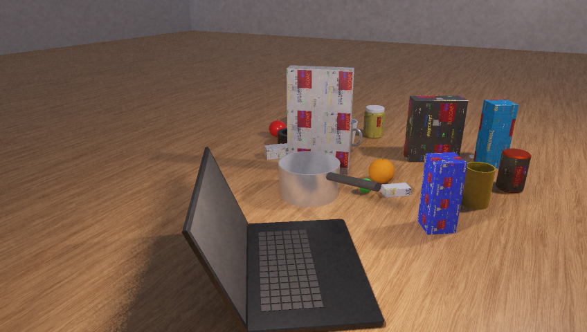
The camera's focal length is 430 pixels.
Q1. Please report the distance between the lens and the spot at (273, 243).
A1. 0.953 m

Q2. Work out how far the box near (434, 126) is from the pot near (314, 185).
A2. 0.507 m

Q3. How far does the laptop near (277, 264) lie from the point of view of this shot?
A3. 0.884 m

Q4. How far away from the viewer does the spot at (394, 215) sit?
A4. 1.094 m

